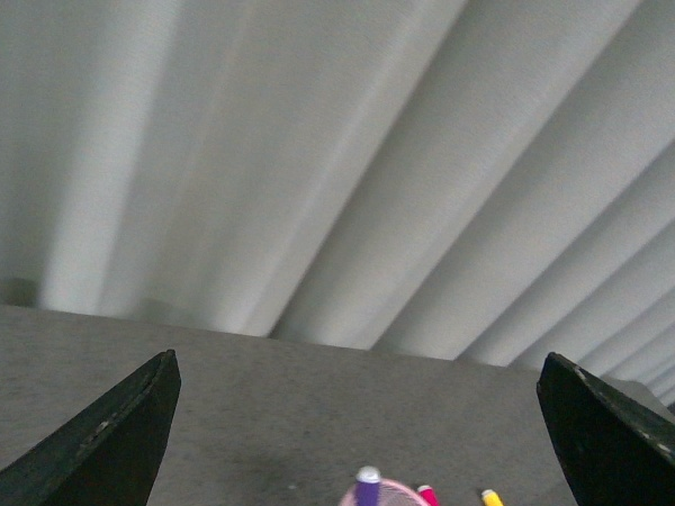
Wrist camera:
[request] From the end effector's own viewpoint, up or down to point at the purple pen?
[reply] Down.
[request] Please estimate how far the purple pen lies ahead of the gripper tips along its pointing axis. A rough figure will do.
[reply] 11 centimetres.
[request] is the purple pen on the gripper's right side
[reply] Yes.
